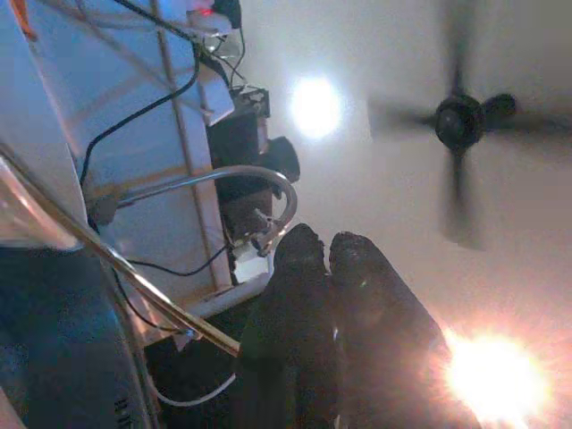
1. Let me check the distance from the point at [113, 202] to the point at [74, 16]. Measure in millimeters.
About 240 millimeters, straight-line.
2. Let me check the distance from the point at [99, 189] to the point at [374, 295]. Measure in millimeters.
About 594 millimeters, straight-line.
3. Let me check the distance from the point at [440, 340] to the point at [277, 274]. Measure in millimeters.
About 34 millimeters, straight-line.
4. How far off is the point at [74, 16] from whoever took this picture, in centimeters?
The point at [74, 16] sits about 43.1 centimeters away.
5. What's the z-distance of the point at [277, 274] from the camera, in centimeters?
The camera is 7.6 centimeters from the point at [277, 274].
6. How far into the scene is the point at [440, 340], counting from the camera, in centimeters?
Somewhere near 6.6 centimeters.
